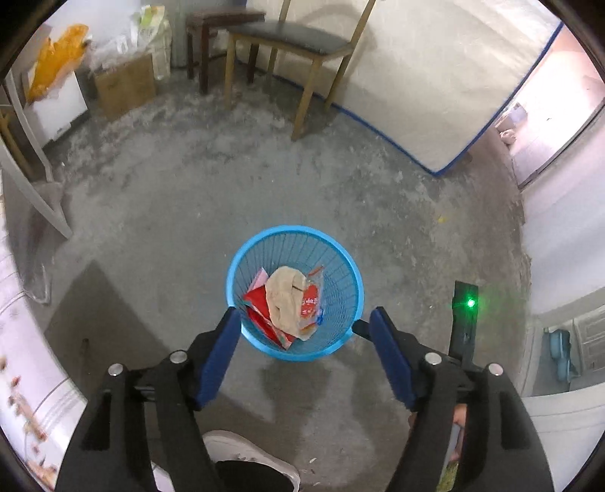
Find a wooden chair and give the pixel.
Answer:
(291, 41)

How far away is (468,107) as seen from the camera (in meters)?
0.668

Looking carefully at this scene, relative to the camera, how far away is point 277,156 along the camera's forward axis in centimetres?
81.6

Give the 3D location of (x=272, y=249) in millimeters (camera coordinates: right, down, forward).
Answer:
(-64, -13, 490)

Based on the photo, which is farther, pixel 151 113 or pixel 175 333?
pixel 151 113

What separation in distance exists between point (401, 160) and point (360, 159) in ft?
0.835

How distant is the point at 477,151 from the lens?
1.456 metres

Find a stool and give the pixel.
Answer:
(212,22)

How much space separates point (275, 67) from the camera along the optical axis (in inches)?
39.28

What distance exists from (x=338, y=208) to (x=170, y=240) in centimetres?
55.7

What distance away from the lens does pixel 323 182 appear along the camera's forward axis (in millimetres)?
814

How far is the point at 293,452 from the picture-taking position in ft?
1.510

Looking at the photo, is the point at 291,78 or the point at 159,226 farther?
the point at 291,78

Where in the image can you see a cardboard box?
[124, 84]

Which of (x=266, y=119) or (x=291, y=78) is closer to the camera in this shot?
(x=266, y=119)

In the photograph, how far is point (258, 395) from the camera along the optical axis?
50.9 centimetres

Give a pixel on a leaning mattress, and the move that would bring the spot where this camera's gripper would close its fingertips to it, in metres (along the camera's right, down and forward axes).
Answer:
(435, 86), offset (0.581, -0.776, 0.563)

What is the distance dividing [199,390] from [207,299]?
560 millimetres

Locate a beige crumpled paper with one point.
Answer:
(283, 298)

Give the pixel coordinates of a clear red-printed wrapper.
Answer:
(312, 302)

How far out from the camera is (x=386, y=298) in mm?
701

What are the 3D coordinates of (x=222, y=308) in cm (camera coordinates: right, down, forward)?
(-21.0, 13.9, 57.5)

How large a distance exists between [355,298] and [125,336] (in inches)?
23.73
